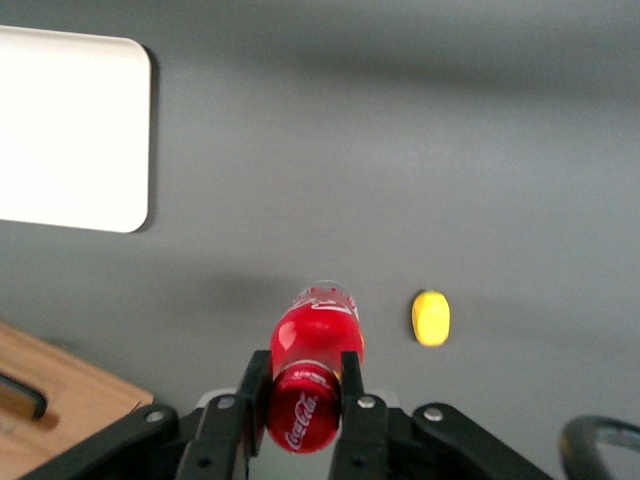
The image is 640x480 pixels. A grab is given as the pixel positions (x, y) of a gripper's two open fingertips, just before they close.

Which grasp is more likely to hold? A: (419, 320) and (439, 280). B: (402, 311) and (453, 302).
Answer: B

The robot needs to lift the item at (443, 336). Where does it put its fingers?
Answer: [[404, 314], [452, 314]]

